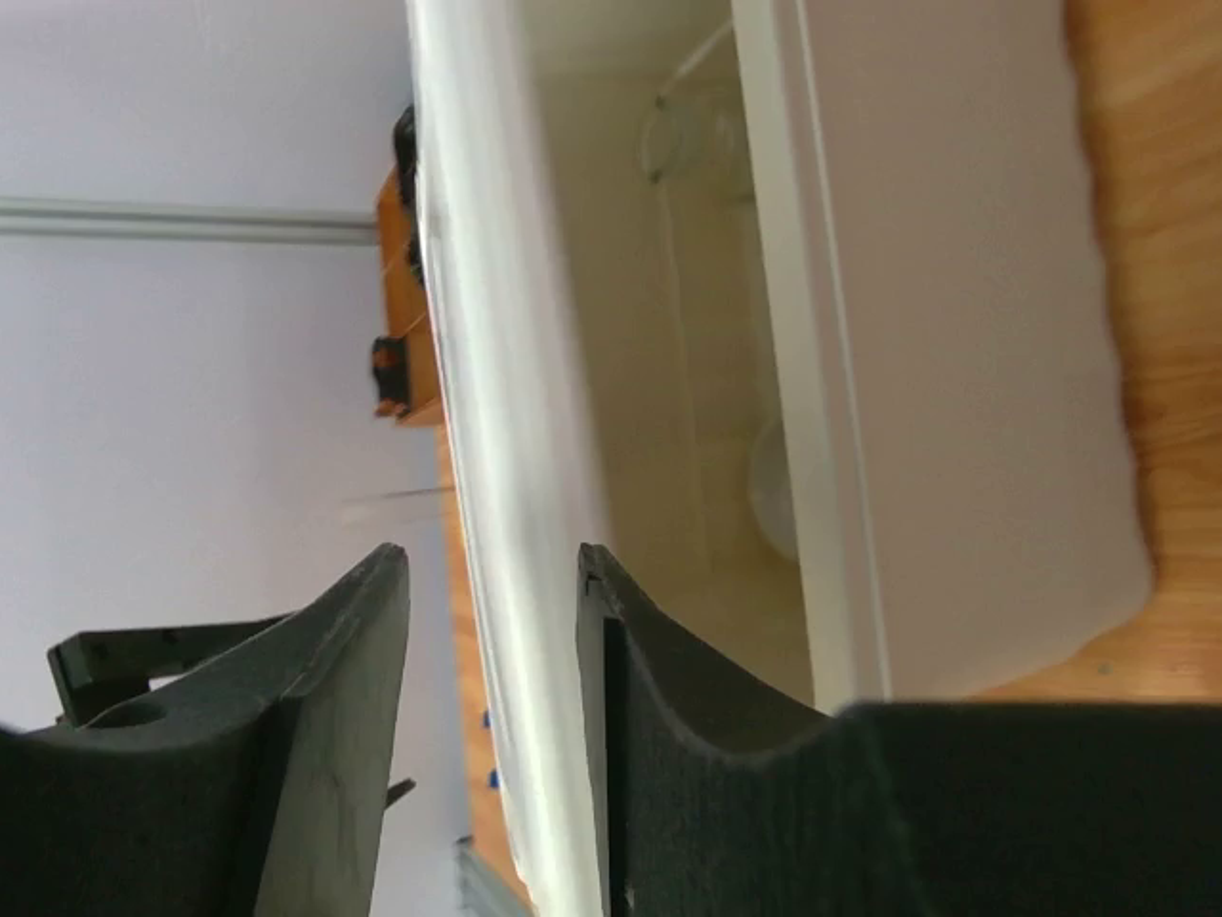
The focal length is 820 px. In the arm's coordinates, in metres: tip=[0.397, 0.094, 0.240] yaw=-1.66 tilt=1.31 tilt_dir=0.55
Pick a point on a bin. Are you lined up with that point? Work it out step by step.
Bin: pixel (946, 381)
Where the gripper would land if lowered vertically: (974, 538)
Offset right in the picture ≈ -0.001 m
Offset up in the picture ≈ 0.038 m
Picture right, in the arm's axes = (cos(yaw), sin(yaw)) = (cos(-1.66), sin(-1.66)) = (-0.089, -0.996)
Picture up, in the arm's axes = (-sin(yaw), cos(yaw)) = (0.996, -0.089)
Move = offset right × picture right + offset up × picture up = -0.001 × (-0.089, -0.996) + 0.038 × (0.996, -0.089) = (0.038, -0.002) m
Goal = tip + move = (0.397, 0.094) + (0.038, -0.002) = (0.435, 0.092) m
Length of the move = √(0.038² + (-0.002)²) = 0.038 m
Lined up (within 0.02 m)? 0.038 ≥ 0.02, so no
